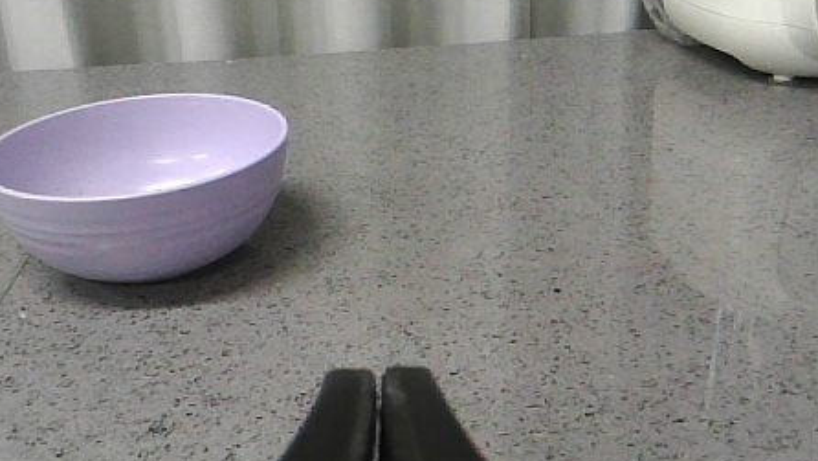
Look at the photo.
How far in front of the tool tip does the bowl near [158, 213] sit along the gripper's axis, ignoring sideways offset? Around 225 millimetres.
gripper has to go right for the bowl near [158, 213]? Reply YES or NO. NO.
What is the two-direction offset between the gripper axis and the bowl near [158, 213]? Left by 83 millimetres; down by 57 millimetres.
